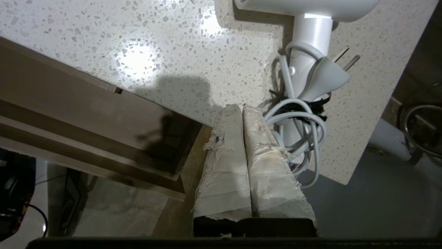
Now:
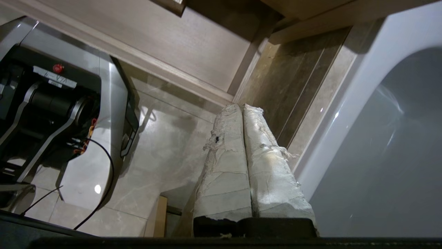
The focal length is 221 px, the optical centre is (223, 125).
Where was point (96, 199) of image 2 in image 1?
out of view
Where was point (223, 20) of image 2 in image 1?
hidden
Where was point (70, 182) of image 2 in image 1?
out of view
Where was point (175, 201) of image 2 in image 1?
out of view
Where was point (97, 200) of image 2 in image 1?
out of view
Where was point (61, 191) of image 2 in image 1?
out of view
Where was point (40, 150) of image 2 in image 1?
out of view
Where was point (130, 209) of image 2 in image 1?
out of view
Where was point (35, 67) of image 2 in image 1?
out of view
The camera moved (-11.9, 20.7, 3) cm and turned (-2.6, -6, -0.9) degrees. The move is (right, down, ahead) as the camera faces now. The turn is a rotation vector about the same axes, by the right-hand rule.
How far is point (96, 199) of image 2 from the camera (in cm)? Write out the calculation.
In image 1: out of view, so can't triangulate
Depth by eye ~ 81.4 cm
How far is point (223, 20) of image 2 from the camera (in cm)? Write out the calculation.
In image 1: hidden, so can't triangulate
Depth by eye ~ 68.5 cm
